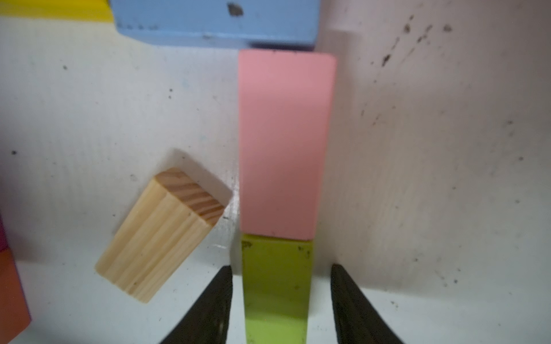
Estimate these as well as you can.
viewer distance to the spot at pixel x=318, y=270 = 0.100 m.
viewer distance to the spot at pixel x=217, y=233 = 0.096 m.
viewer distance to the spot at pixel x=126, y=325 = 0.117 m.
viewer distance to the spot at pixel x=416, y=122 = 0.075 m.
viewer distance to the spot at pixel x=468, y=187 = 0.081 m.
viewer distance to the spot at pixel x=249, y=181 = 0.069 m.
